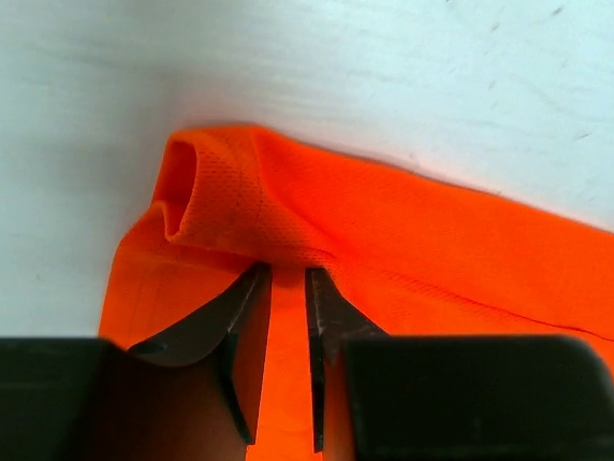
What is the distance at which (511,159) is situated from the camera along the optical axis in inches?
6.39

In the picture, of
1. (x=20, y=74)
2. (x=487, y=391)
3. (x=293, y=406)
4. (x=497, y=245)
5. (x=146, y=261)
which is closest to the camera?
(x=487, y=391)

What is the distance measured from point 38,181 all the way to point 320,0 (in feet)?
0.33

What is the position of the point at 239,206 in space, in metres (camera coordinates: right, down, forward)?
(-0.021, -0.007, 0.129)

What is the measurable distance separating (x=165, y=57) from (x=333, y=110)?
0.05 meters

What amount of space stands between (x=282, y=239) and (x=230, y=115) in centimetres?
4.3

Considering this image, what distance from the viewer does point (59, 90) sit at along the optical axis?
0.11 m

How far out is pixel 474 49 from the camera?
130mm

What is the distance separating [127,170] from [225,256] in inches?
1.75

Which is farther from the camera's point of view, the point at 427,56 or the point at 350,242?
the point at 350,242

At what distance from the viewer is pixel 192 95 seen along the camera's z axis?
0.12 m

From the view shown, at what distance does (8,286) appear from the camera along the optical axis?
152 millimetres

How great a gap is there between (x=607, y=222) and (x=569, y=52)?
0.331 ft

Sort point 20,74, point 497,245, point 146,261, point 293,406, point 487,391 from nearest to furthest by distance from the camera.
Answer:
1. point 487,391
2. point 20,74
3. point 146,261
4. point 497,245
5. point 293,406

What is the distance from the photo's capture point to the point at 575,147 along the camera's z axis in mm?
166

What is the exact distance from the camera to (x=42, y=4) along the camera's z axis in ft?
0.33

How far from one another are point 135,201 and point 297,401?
0.407 ft

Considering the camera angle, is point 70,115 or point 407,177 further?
point 407,177

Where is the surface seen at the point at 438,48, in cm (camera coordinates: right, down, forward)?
(4.0, -5.5, 12.8)

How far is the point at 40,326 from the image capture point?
16.8 centimetres

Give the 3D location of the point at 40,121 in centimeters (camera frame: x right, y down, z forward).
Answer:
(-7.6, -3.1, 11.7)

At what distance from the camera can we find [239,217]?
0.13m
